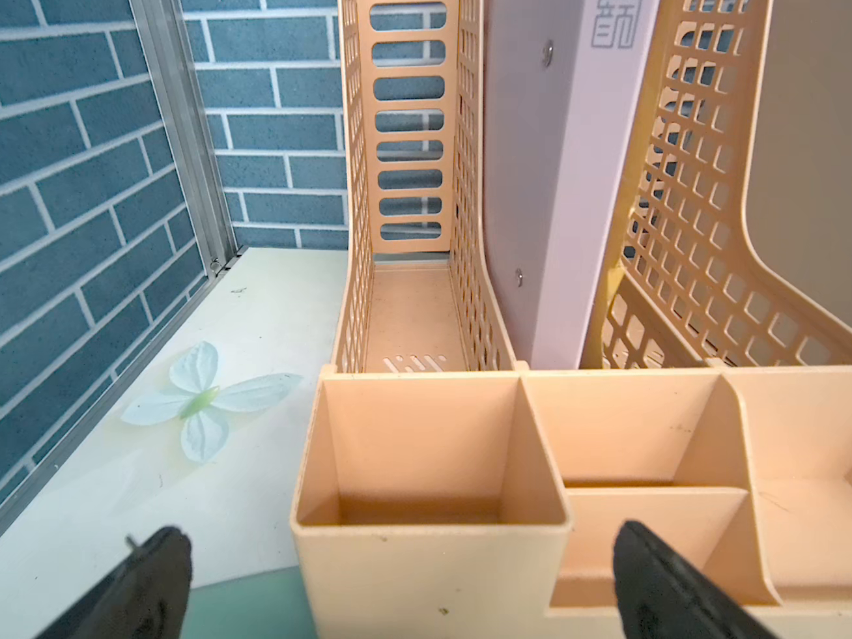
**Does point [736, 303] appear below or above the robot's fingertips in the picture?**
above

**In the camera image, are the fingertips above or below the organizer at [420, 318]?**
below

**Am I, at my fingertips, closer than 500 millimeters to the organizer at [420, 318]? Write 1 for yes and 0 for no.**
1

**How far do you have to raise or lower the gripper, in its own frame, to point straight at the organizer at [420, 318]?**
116 millimeters down

